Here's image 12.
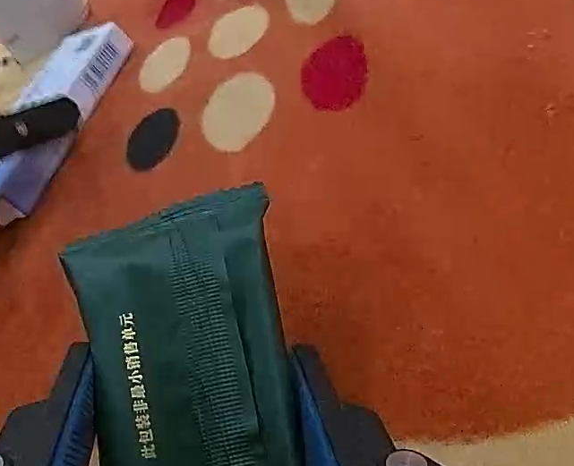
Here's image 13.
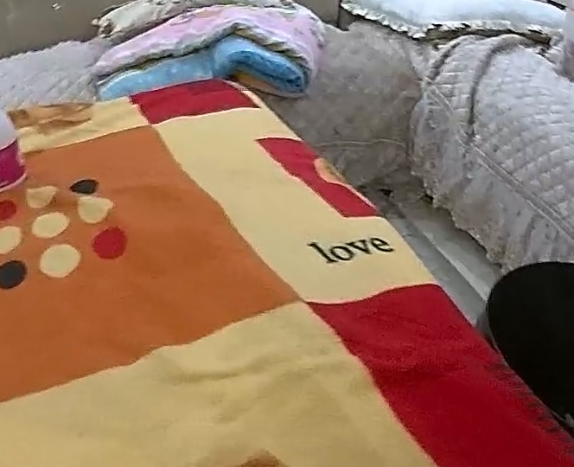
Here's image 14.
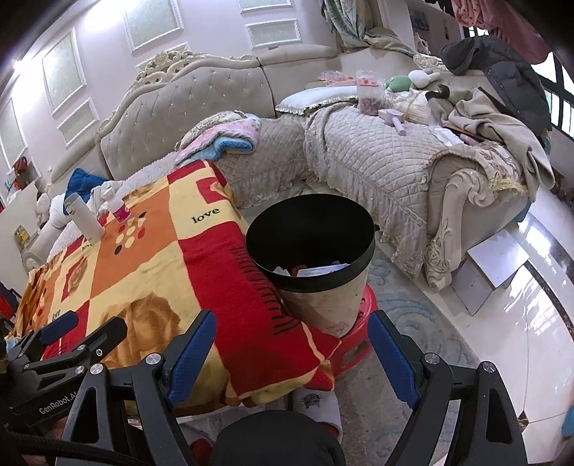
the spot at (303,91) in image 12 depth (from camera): 18.3 centimetres
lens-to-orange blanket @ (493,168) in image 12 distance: 13.0 centimetres
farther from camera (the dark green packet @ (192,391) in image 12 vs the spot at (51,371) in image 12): The spot at (51,371) in image 12
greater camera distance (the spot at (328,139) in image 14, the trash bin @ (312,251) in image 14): The spot at (328,139) in image 14
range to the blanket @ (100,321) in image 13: 31.1 centimetres
